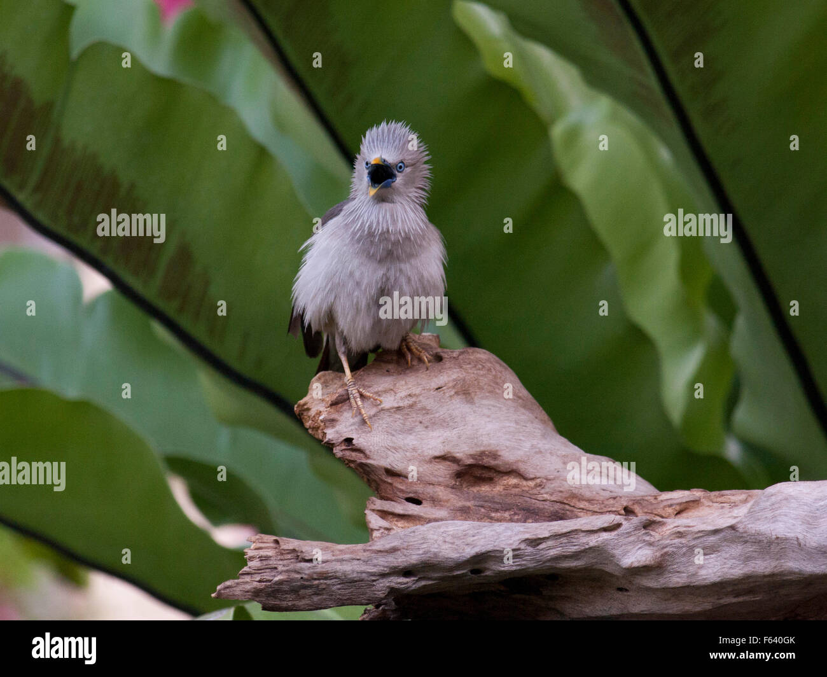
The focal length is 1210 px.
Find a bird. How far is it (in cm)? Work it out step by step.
Location: (369, 261)
Edges: (352, 413), (404, 123)
Apparent span = sqrt((404 - 352)**2 + (413 - 123)**2) = 295 px
Real span ~ 15.5 cm
Distance = focal length * real span / apparent span = 1210 * 15.5 / 295 = 63.6 cm
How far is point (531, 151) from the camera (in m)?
0.761
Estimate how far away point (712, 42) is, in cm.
68.4
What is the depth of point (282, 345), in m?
0.779
